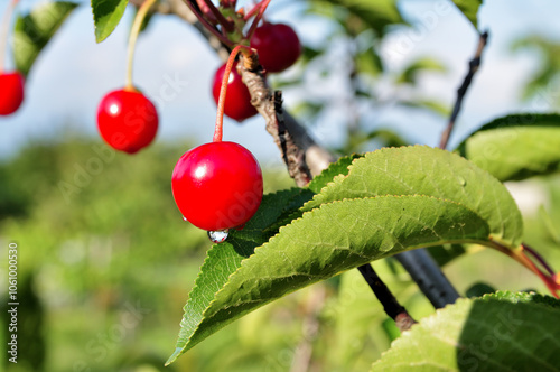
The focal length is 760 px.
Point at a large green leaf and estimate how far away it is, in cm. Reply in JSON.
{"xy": [346, 231], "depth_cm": 15.7}
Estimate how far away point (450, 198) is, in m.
0.17
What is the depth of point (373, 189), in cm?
16.7
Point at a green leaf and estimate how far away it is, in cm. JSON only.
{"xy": [325, 254], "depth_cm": 15.8}
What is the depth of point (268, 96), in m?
0.18
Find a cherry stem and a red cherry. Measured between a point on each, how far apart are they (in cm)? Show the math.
Cherry stem: pixel (225, 90), depth ≈ 17.6 cm
Red cherry: pixel (217, 185), depth ≈ 16.9 cm
Offset across the image ≈ 2.2 cm
Depth offset = 17.6 - 16.9 = 0.7 cm
Straight-line distance = √(offset across the image² + depth offset²) = √(2.2² + 0.7²) = 2.3 cm
